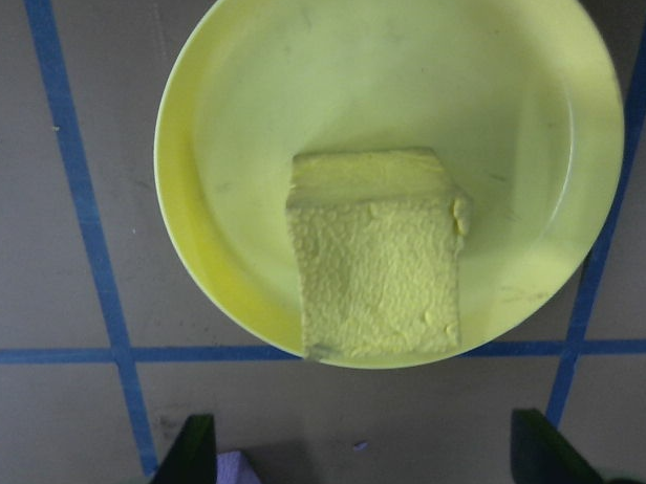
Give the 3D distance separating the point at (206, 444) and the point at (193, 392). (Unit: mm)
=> 139 mm.
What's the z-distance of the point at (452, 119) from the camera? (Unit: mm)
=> 200 mm.
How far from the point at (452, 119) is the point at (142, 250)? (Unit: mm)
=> 150 mm.
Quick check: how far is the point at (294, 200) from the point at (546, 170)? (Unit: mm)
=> 120 mm.
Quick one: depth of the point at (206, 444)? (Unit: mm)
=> 134 mm.
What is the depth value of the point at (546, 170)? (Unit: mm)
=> 209 mm.
